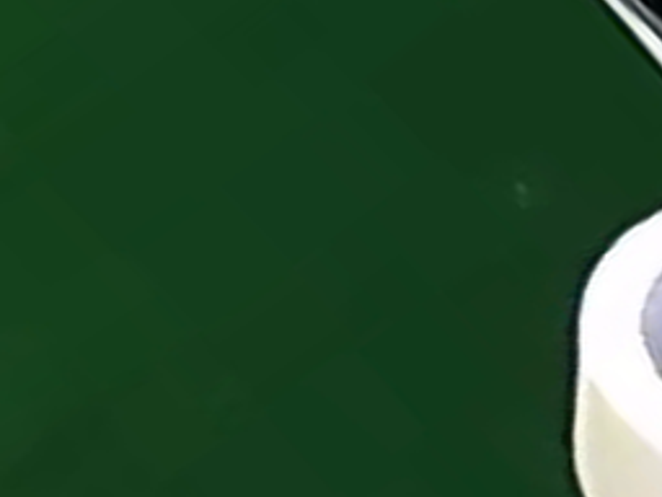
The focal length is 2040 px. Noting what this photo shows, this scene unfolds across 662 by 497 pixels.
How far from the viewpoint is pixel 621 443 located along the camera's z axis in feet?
1.791

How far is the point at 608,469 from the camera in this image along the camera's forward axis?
1.800ft

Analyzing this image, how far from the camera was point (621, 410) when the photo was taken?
21.45 inches

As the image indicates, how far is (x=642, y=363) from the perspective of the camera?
0.546m
